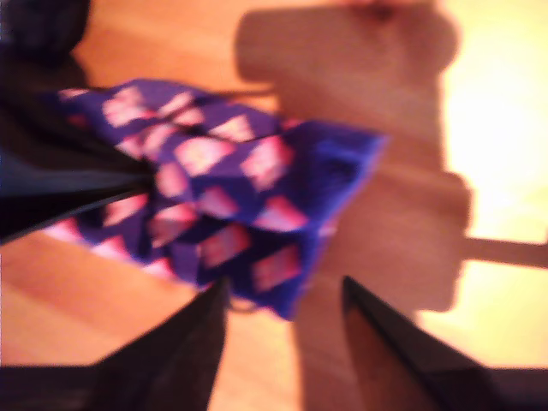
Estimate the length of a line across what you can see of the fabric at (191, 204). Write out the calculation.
Physical size ~ 8.9 cm
Endpoints: (174, 276), (219, 97)
Apparent size = sqrt((219 - 174)**2 + (276 - 97)**2) = 185 px
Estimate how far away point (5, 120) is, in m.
0.14
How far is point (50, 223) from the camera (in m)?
0.18
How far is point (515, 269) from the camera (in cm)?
16.4
